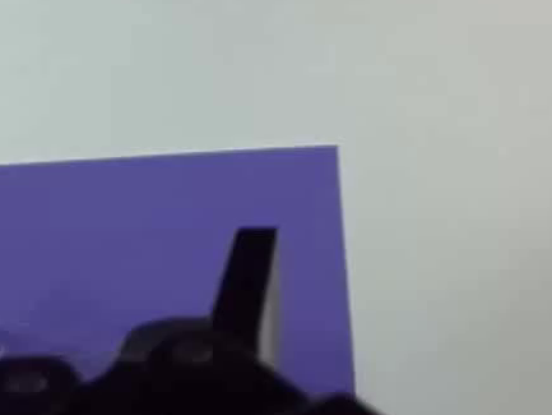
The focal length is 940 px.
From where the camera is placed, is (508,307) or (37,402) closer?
(37,402)

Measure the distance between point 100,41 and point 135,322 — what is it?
16.2cm

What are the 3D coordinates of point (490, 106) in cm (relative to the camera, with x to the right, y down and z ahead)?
(12.8, -6.0, 54.7)

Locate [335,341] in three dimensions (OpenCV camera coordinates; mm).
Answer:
(37, 80, 564)

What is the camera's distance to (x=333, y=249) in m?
0.555

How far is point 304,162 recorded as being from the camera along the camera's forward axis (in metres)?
0.546

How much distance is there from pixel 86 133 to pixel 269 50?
4.46 inches

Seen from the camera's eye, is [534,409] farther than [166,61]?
Yes

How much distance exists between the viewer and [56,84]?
531 millimetres

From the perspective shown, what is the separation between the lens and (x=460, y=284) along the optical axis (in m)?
0.563

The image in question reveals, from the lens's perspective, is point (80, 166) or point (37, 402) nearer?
point (37, 402)

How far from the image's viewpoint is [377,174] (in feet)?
1.803

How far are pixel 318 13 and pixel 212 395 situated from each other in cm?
44.5

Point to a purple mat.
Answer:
(50, 233)

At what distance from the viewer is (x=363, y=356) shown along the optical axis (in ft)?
1.859

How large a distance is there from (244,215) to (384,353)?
120 millimetres

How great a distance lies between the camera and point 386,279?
560 millimetres

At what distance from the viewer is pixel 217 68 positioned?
0.535 meters
